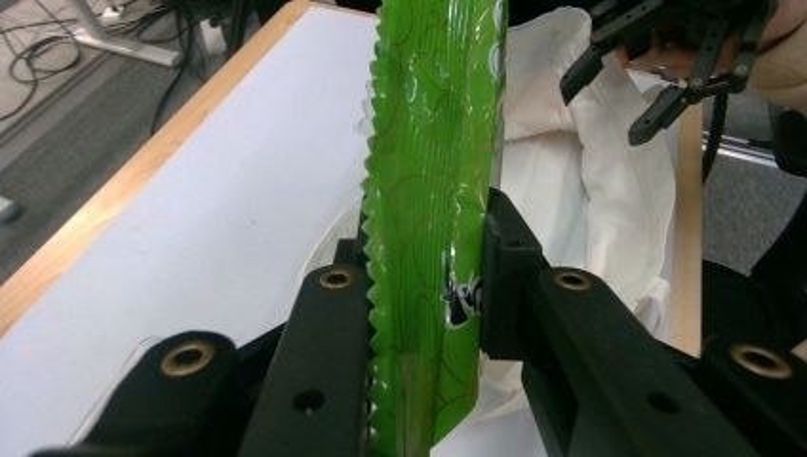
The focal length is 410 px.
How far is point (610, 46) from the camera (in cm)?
29.9
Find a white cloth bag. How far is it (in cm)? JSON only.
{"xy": [610, 179], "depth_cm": 36.4}
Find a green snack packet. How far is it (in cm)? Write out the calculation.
Position in the image: (433, 172)
Opposite edges: (367, 222), (483, 231)
Size in the image = √((483 - 367)² + (231 - 222)²) = 116 px
True size ≈ 2.5 cm
Distance from the camera = focal length × true size / size in the image = 410 × 2.5 / 116 = 8.8 cm
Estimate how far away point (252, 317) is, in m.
0.342
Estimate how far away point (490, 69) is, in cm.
8.9
